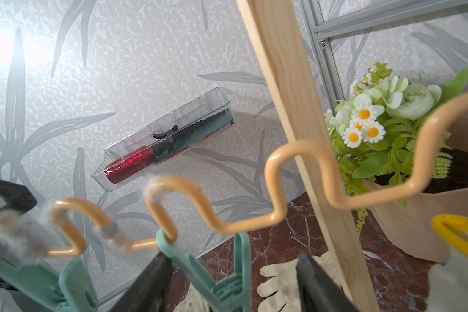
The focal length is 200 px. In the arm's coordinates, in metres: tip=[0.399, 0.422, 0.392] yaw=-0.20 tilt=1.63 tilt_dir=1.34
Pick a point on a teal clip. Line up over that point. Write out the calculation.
Teal clip: pixel (235, 299)
Going straight down, the gripper lands at: (232, 258)
Error right in the picture ≈ -0.005 m
Error up in the picture ≈ -0.008 m
Picture right, in the arm's axes = (cos(yaw), sin(yaw)) = (cos(-0.20), sin(-0.20)) = (0.980, -0.199)
Picture up, in the arm's axes = (-sin(yaw), cos(yaw)) = (0.199, 0.980)
Move = error right × picture right + error up × picture up = -0.005 × (0.980, -0.199) + (-0.008) × (0.199, 0.980) = (-0.006, -0.007) m
New position = tip + move = (0.399, 0.422) + (-0.006, -0.007) = (0.393, 0.415) m
Length of the move = √((-0.006)² + (-0.007)²) = 0.009 m
Already lined up (within 0.02 m)? 0.009 < 0.02, so yes
